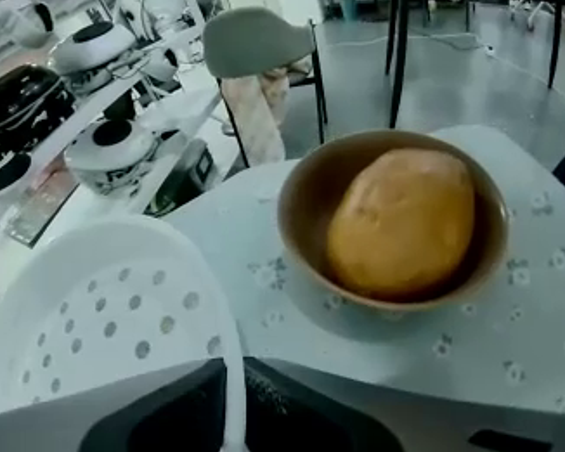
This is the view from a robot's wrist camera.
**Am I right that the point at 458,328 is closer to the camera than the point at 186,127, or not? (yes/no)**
yes

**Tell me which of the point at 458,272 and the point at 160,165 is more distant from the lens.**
The point at 160,165 is farther.

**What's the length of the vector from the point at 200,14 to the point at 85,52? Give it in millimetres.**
approx 690 millimetres

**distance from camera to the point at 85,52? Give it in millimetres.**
Roughly 692 millimetres.

